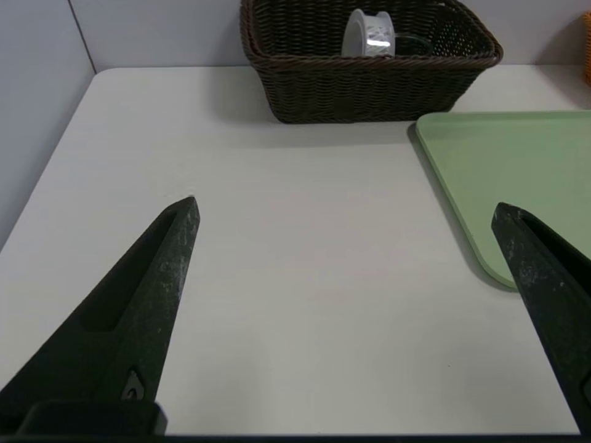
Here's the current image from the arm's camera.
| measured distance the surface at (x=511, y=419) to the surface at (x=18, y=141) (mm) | 510 |
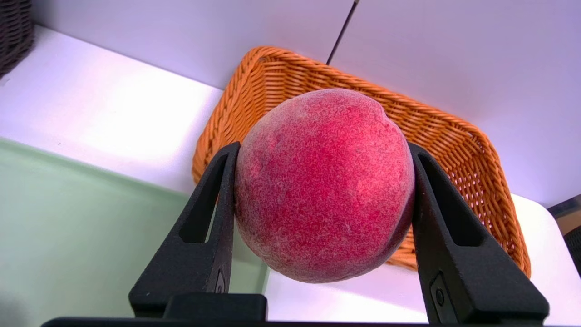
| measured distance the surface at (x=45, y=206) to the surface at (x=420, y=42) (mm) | 372 |
